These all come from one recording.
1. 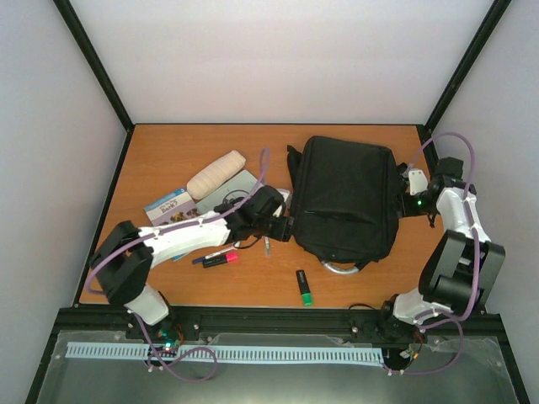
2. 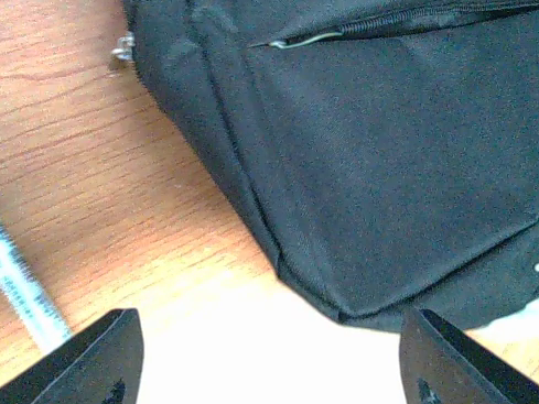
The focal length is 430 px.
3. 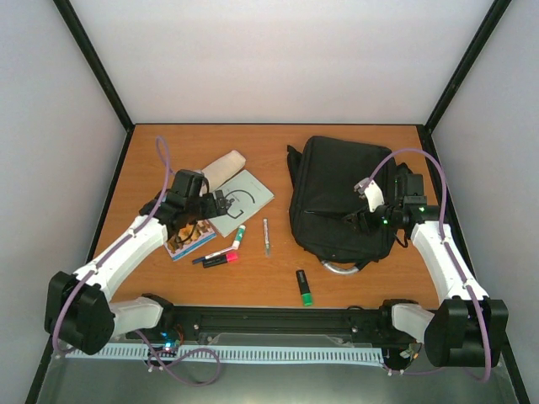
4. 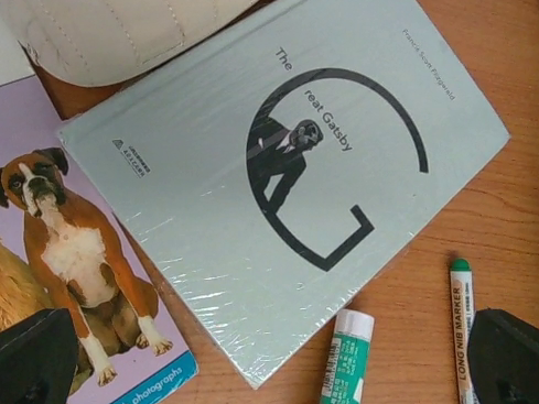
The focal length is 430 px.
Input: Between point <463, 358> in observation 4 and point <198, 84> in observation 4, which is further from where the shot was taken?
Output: Point <463, 358> in observation 4.
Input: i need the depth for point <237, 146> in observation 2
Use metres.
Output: Estimated at 0.143 m.
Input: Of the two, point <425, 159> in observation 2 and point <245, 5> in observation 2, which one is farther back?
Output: Point <425, 159> in observation 2 is further away.
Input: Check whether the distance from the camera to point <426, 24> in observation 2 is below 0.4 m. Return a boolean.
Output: True
